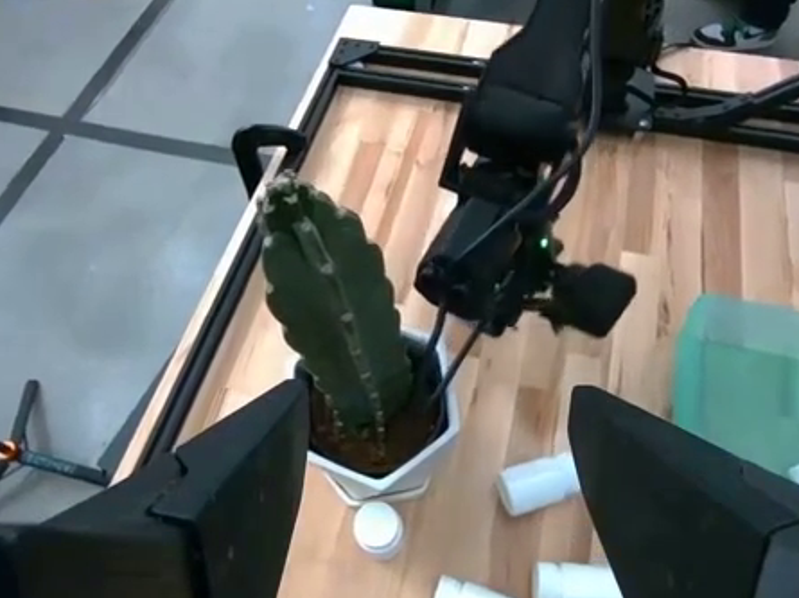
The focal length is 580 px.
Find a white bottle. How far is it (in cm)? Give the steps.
Position in the image: (537, 482)
Endpoints: (531, 462), (545, 504)
Size in the image = √((545 - 531)² + (504 - 462)²) = 44 px
True size ≈ 3.9 cm
Depth = focal length × true size / size in the image = 580 × 3.9 / 44 = 51.4 cm
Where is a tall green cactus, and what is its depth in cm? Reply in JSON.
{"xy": [333, 309], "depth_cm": 31.1}
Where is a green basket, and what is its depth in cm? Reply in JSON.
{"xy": [792, 390], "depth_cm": 58.0}
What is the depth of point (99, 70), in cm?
219.5
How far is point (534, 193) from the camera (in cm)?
39.1
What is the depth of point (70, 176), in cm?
192.8
